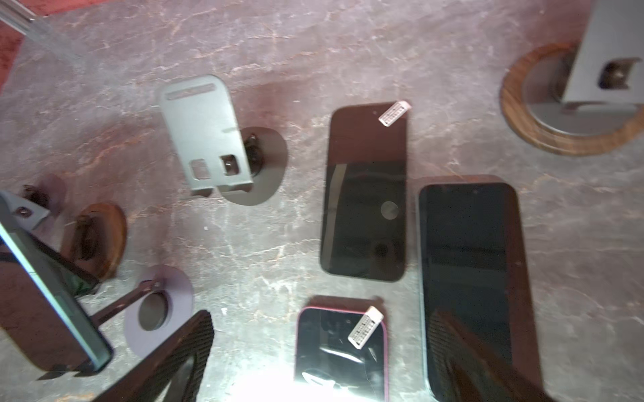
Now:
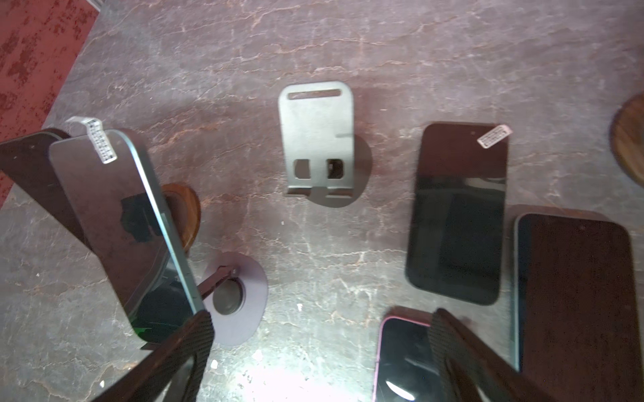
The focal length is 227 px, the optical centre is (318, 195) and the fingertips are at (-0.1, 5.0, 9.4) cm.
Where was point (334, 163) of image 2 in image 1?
[231, 159]
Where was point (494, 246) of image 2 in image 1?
[399, 222]
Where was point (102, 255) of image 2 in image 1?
out of view
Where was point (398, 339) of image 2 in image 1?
[313, 329]
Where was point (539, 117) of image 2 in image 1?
[437, 89]
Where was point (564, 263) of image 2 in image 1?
[461, 229]
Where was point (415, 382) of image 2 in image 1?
[330, 370]
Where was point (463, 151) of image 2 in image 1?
[367, 132]
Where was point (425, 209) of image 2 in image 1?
[335, 194]
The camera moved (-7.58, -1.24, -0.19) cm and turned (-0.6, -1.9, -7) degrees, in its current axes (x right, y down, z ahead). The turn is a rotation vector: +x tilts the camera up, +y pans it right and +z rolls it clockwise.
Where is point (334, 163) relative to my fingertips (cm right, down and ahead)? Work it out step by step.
In image 1: (231, 159)
Lens distortion: small
Without the rotation = (231, 159) rotated by (0.6, 1.9, 7) degrees = (244, 147)
Parallax in x = 244 - 334 = -90 px
Pixels from centre = 244 - 318 = -74 px
Depth = (focal length * move right - pixels from centre * move ahead) / parallax = (227 * (-7.58) - (-74) * (-0.19)) / (-90) = (-1720.66 - 14.06) / (-90) = -1734.72 / (-90) = 19.3 cm
Right of the camera ~ 1.3 cm
Down from the camera ~ -2.5 cm
Offset = (right, down, depth) - fingertips = (1.3, -2.5, 19.3) - (-0.1, 5.0, 9.4) = (1.4, -7.5, 9.9) cm
Is that point where the fingertips would close? no
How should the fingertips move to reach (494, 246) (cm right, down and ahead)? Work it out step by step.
In image 1: (399, 222)
Lens distortion: small
Without the rotation = (399, 222) rotated by (0.6, 1.9, 7) degrees = (404, 230)
Parallax in x = 404 - 494 = -90 px
Pixels from centre = 404 - 318 = 86 px
Depth = (focal length * move right - pixels from centre * move ahead) / parallax = (227 * (-7.58) - 86 * (-0.19)) / (-90) = (-1720.66 - (-16.34)) / (-90) = -1704.32 / (-90) = 18.9 cm
Right of the camera ~ 14.7 cm
Down from the camera ~ 4.0 cm
Offset = (right, down, depth) - fingertips = (14.7, 4.0, 18.9) - (-0.1, 5.0, 9.4) = (14.8, -1.0, 9.5) cm
Is that point where the fingertips would close? no
